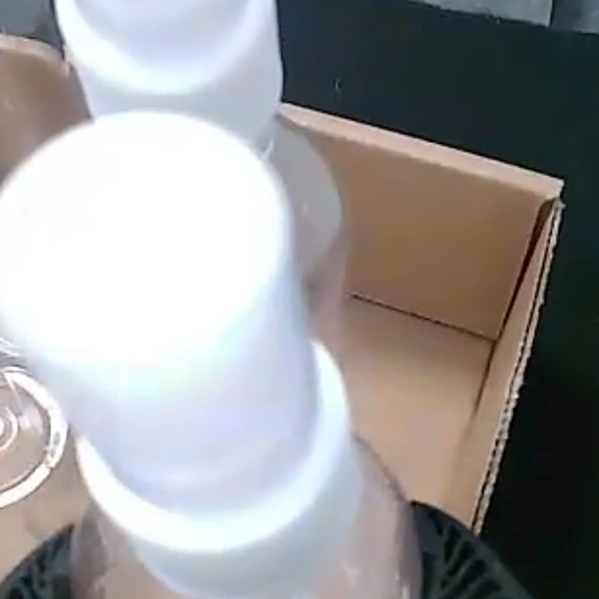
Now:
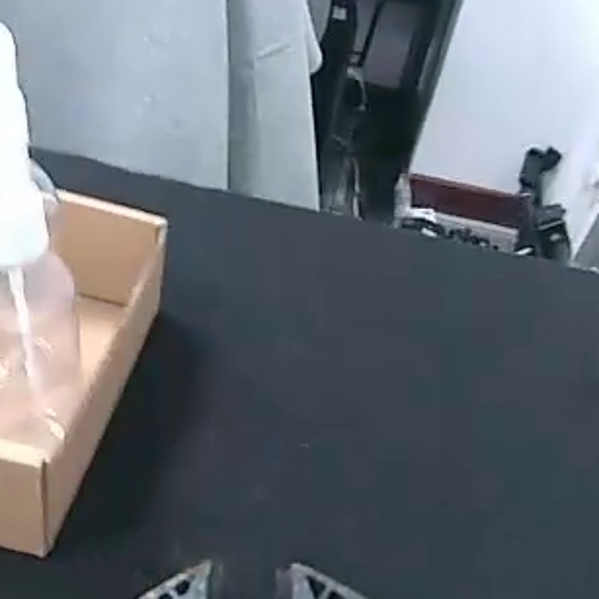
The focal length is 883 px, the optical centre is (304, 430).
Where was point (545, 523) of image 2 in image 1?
out of view
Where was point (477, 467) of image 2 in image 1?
out of view
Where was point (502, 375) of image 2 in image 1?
out of view
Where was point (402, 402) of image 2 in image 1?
out of view
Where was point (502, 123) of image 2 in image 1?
out of view
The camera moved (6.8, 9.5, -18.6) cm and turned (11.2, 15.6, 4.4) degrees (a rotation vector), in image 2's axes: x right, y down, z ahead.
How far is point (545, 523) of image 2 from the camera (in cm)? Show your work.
Match in image 1: out of view, so can't triangulate
Depth ≈ 33.8 cm
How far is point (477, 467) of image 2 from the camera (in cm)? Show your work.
Match in image 1: out of view, so can't triangulate
Depth ≈ 35.2 cm
